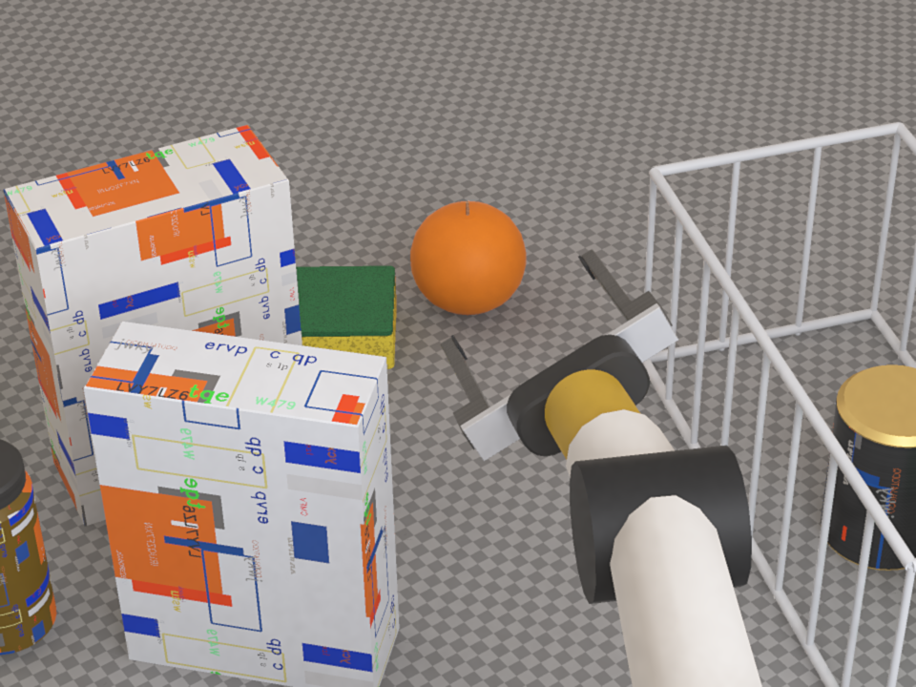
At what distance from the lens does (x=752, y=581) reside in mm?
1280

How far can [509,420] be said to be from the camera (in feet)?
3.66

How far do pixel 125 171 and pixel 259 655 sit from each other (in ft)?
0.98

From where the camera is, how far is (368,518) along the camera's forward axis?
1130 millimetres

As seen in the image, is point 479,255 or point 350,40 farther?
point 350,40

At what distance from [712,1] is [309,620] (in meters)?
0.85

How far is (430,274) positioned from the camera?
145.1 centimetres

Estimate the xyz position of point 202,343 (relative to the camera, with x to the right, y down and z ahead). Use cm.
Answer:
(-13.9, 0.0, 113.2)

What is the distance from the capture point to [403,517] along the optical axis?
132.9 cm

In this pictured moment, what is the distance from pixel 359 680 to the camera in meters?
1.20

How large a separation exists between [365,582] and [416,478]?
0.21 m

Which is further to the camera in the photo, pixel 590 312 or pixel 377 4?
pixel 377 4

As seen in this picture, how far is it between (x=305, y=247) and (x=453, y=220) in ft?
0.50

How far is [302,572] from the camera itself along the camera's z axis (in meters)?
1.16

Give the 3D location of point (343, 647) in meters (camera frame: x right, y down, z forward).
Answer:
(-0.065, 0.173, 1.187)

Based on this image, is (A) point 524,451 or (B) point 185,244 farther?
(A) point 524,451

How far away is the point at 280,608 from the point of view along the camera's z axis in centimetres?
117.8
